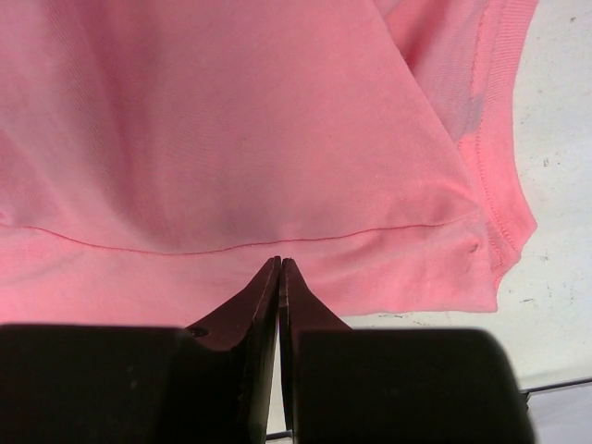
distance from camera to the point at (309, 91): 118 millimeters
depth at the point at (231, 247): 159 millimeters
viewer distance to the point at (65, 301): 170 millimeters
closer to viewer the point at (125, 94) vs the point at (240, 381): The point at (240, 381)
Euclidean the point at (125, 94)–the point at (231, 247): 73 millimeters
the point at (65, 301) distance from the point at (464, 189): 184 millimeters
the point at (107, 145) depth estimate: 121 millimeters
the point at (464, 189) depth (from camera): 140 millimeters
